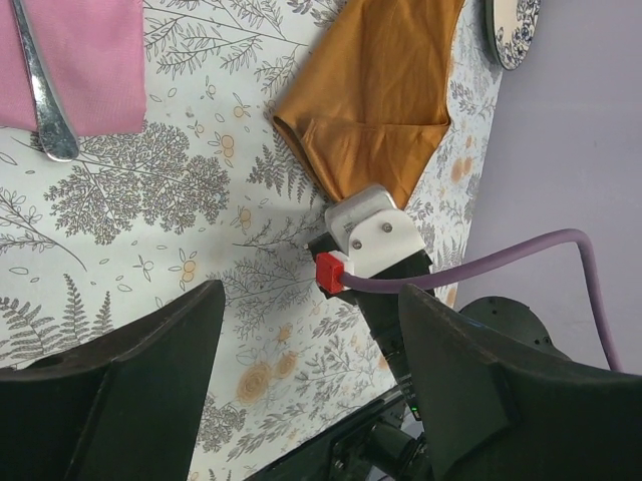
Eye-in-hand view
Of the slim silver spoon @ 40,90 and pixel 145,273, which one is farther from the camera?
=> Pixel 145,273
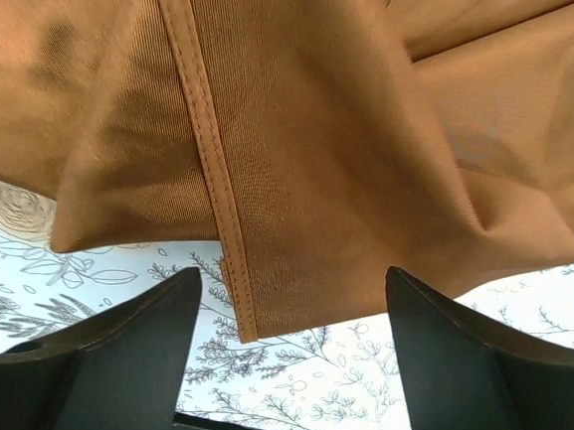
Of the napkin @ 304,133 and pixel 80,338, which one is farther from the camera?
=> The napkin @ 304,133
